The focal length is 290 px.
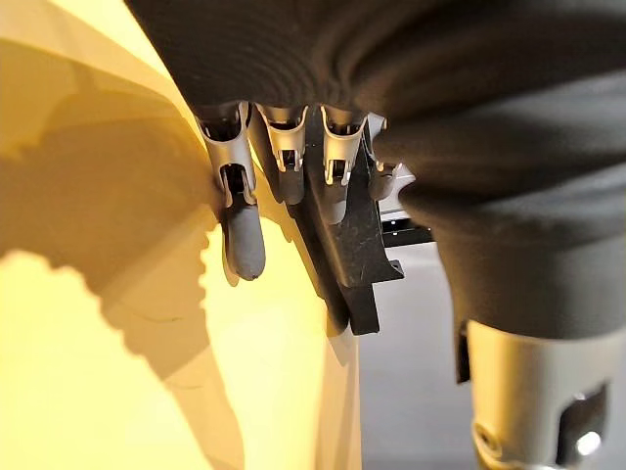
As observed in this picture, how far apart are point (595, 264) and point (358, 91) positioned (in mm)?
53

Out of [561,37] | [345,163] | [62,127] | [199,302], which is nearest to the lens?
[561,37]

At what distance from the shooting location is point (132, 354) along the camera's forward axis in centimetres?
7.1

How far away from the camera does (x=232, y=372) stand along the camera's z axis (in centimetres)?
11.0

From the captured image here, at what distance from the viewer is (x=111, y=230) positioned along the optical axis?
7.0cm

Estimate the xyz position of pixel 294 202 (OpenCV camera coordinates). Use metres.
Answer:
(-0.015, -0.023, 0.167)

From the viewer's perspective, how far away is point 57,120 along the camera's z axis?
0.061 m

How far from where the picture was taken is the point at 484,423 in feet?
0.219

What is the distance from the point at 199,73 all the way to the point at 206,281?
0.062 meters

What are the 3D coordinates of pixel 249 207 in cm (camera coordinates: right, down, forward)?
(-2.9, -1.5, 12.3)

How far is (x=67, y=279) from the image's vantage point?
5.9 centimetres

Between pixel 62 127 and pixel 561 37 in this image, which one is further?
pixel 62 127

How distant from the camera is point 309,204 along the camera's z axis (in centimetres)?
18.3

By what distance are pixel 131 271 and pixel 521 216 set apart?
0.274 ft

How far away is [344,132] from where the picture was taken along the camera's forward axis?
0.119 metres

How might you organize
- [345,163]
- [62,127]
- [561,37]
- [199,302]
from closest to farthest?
[561,37] < [62,127] < [199,302] < [345,163]

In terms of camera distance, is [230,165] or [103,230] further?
[230,165]

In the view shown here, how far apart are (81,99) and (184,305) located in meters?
0.057

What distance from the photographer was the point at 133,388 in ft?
0.232

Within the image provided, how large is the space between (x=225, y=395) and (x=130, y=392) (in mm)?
41

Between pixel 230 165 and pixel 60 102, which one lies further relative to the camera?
pixel 230 165

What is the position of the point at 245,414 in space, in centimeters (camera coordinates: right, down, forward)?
(-2.9, 6.6, 11.5)

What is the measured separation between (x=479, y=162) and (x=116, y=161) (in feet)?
0.265
